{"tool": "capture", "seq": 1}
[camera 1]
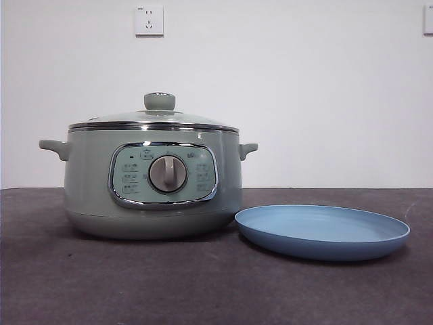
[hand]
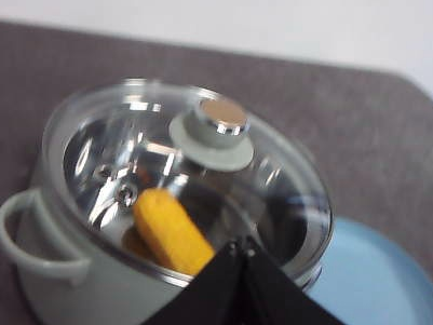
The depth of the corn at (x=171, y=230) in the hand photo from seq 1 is four hundred six millimetres.
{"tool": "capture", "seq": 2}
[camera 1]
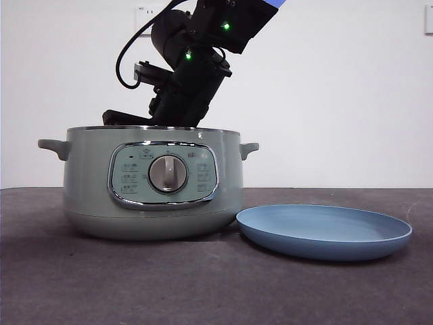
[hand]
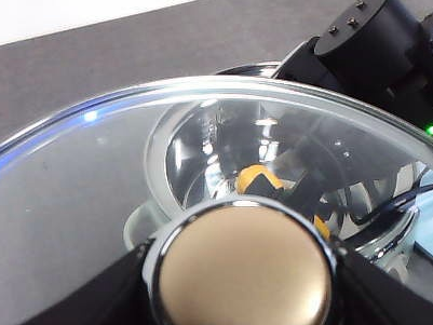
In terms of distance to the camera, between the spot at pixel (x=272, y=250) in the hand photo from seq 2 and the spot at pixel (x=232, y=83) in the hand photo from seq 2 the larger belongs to the spot at pixel (x=232, y=83) in the hand photo from seq 2.
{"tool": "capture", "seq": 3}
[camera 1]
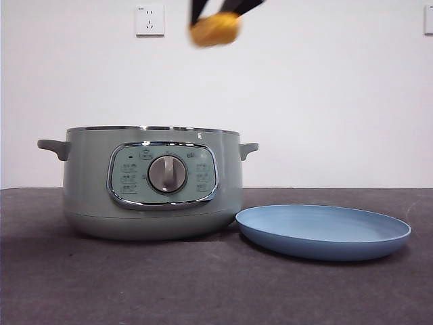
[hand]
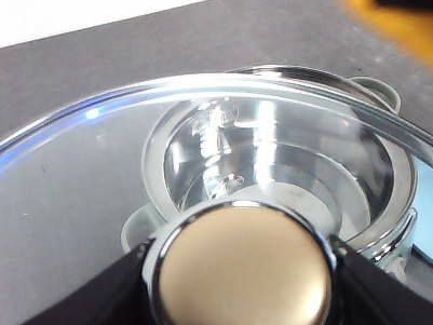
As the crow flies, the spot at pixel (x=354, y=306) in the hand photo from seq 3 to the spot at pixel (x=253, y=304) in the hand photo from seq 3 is twenty-two millimetres.
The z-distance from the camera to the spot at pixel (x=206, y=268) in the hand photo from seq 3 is one hundred one millimetres.
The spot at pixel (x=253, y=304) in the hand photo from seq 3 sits ninety-seven millimetres from the camera.
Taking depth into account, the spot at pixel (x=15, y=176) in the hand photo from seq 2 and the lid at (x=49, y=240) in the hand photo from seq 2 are twenty-eight millimetres apart.
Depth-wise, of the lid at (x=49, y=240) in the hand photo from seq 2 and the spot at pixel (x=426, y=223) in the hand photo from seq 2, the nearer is the lid at (x=49, y=240) in the hand photo from seq 2.
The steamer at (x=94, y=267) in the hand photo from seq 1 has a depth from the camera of three hundred fifteen millimetres.
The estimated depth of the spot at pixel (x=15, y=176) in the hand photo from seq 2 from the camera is one hundred seventy-one millimetres.
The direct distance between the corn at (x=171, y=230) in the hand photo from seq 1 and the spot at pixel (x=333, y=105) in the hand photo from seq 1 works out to five hundred eighty-three millimetres.
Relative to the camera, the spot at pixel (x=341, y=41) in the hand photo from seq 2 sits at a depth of three hundred ten millimetres.
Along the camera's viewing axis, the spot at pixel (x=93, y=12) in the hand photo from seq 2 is eight hundred eighteen millimetres out.
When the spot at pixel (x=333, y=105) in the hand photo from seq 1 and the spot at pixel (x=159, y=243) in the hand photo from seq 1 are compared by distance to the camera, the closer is the spot at pixel (x=159, y=243) in the hand photo from seq 1.
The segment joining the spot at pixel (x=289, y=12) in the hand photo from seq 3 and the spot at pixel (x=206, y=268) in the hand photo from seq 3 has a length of seven hundred eighty-four millimetres.
